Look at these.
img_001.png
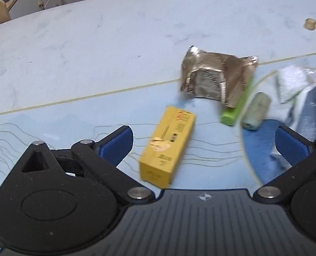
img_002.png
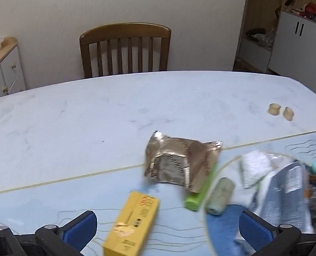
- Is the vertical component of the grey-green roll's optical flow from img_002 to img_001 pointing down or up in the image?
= up
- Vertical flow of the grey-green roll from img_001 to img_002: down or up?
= down
